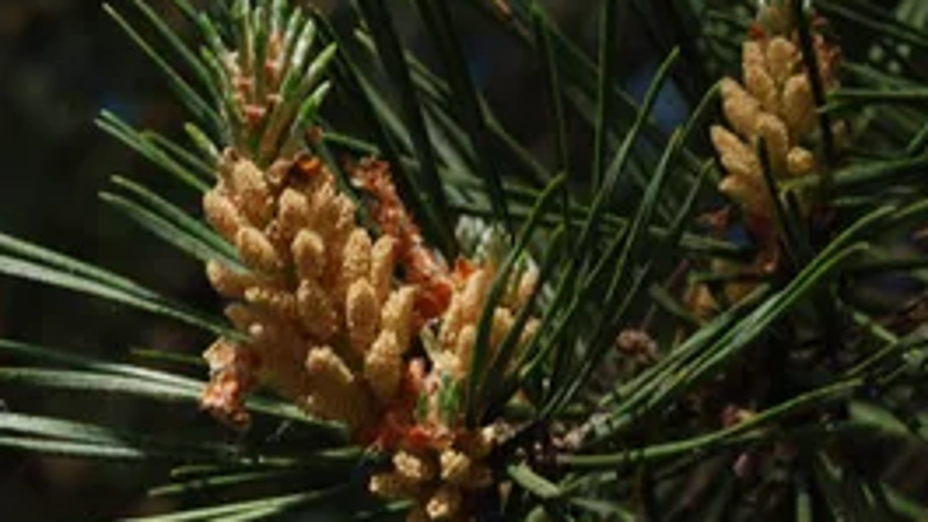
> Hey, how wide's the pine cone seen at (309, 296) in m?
about 0.021 m
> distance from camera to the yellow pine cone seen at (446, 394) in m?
about 0.361 m
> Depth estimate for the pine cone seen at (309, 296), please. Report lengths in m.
about 0.360 m
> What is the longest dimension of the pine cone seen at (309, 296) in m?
about 0.031 m
